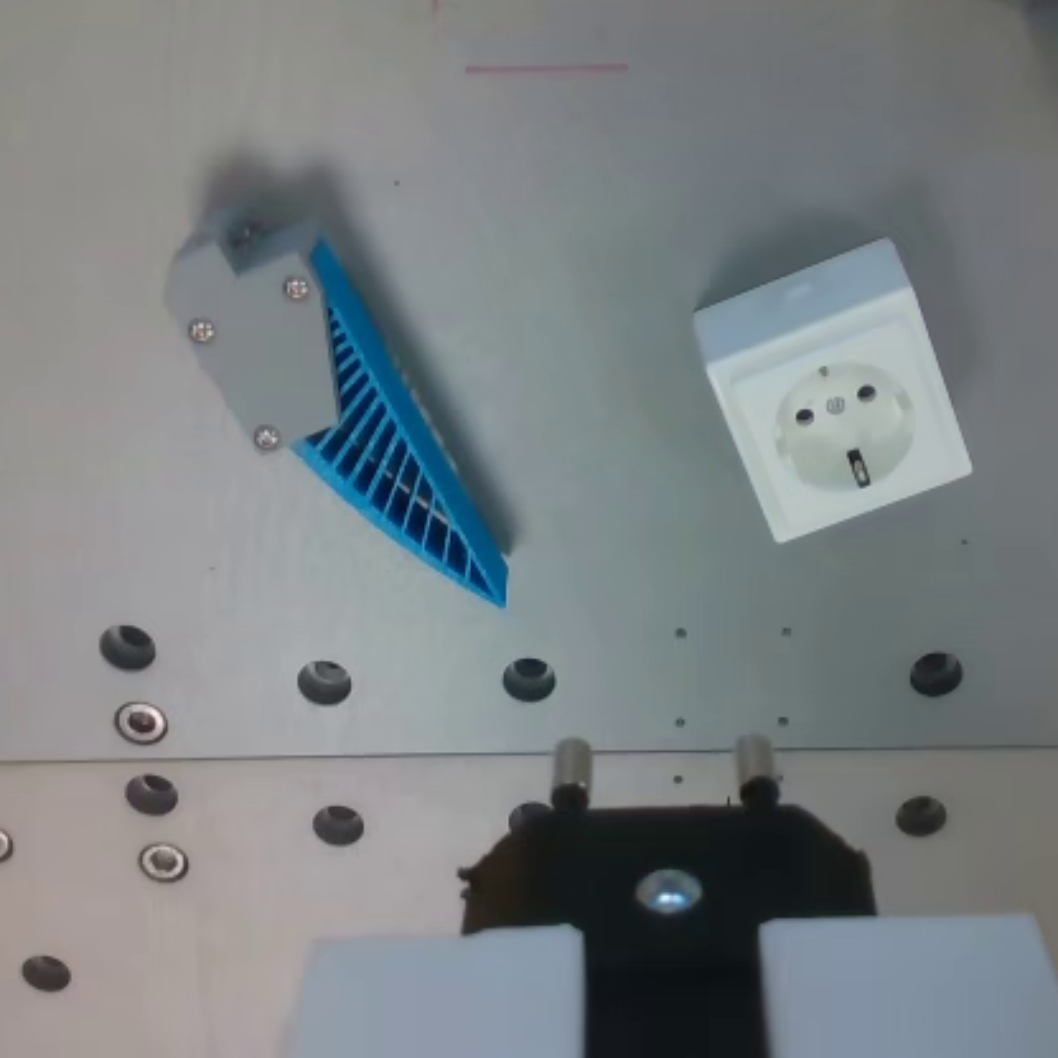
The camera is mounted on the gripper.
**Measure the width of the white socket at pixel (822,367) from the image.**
59 mm

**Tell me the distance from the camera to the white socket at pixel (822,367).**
427 mm

